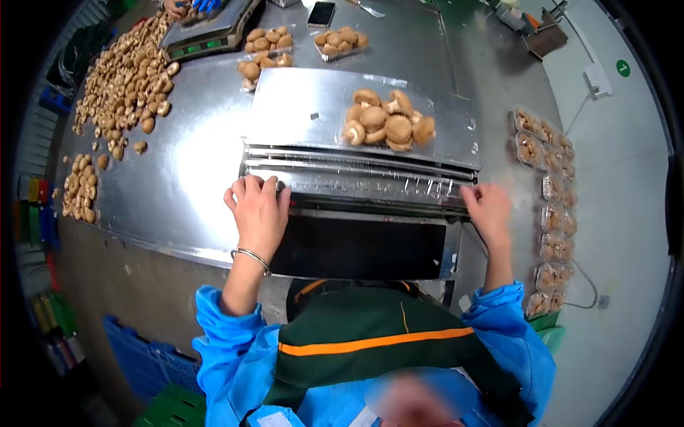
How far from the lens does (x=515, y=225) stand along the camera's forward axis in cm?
67.8

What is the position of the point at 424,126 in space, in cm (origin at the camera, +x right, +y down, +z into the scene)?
(12.5, -13.3, 33.3)

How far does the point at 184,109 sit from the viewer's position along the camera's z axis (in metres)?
0.516

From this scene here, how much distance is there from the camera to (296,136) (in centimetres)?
38.0

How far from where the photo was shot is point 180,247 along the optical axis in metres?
0.485

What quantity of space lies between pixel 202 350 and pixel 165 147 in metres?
0.641

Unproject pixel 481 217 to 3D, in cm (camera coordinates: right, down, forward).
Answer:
(22.6, 1.8, 32.6)

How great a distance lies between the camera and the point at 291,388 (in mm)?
142

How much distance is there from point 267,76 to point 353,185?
29.4 cm

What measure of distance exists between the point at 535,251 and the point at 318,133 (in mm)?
960

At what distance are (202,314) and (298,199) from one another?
0.877 feet

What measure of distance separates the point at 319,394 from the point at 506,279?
1.134 feet

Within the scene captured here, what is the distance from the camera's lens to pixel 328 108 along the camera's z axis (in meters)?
0.391

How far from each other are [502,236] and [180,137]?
0.864 metres

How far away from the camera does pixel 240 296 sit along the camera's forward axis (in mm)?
250

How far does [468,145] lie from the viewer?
44.62 inches

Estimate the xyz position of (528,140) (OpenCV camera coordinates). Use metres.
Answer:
(0.659, -0.245, 0.581)

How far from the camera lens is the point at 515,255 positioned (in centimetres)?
67.3
